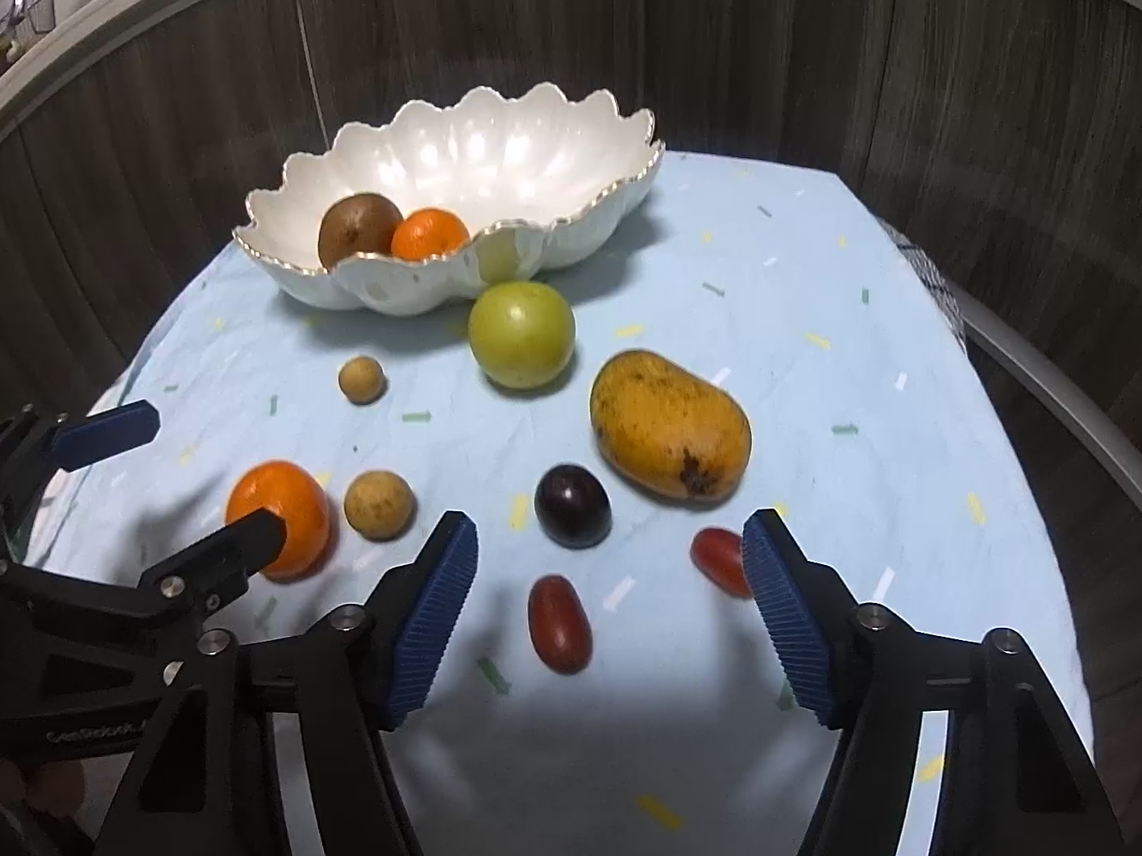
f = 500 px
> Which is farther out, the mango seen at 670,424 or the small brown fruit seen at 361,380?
the small brown fruit
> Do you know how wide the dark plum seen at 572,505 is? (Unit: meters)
0.025 m
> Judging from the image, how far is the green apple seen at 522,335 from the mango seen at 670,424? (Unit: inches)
2.9 in
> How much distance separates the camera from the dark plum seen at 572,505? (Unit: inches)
6.4 in
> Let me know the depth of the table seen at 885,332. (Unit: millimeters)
243 mm
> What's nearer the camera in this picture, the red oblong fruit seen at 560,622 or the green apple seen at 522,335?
the red oblong fruit
